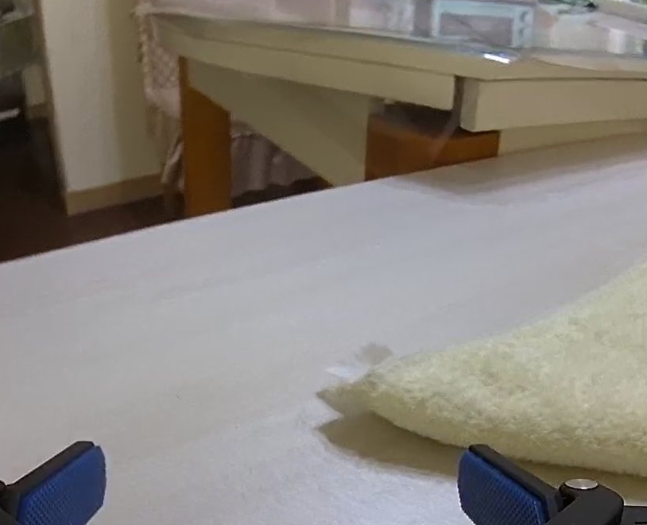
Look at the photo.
Q: The spot at pixel (257, 391) vs the spot at pixel (418, 124): is the first one farther from the camera? Write 1 for yes and 0 for no.
A: 0
Q: What distance is the spot at pixel (462, 51) from the camera at (millimetres)? No need to be exact. Reply in plain English.
A: About 409 mm from the camera.
Q: how far behind the spot at pixel (389, 210), depth-wise, is the spot at pixel (549, 50) (millimetres)? No need to be exact. Reply in plain English.
A: The spot at pixel (549, 50) sits 69 mm further back.
Q: What is the distance between the camera and the spot at pixel (46, 284) (millimetres)? No need to be exact. Reply in plain English.
A: Estimated at 290 mm.
Q: How much distance separates the camera from the spot at pixel (204, 229) (millimetres)? No need to be exact. Reply in plain English.
A: 347 mm or so.
